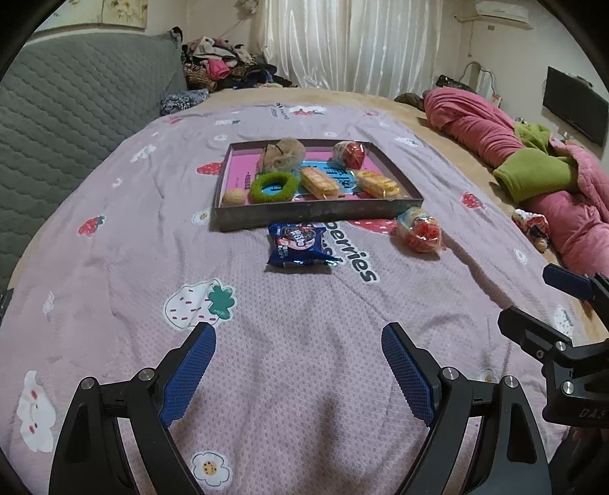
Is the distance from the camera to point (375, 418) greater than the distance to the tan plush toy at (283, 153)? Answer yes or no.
no
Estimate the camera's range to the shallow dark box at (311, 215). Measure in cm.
30.8 cm
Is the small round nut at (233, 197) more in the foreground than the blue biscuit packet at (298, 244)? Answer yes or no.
no
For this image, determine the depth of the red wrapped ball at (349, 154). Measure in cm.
38.7 cm
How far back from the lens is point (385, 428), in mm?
134 mm
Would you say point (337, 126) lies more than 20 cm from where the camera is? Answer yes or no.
yes
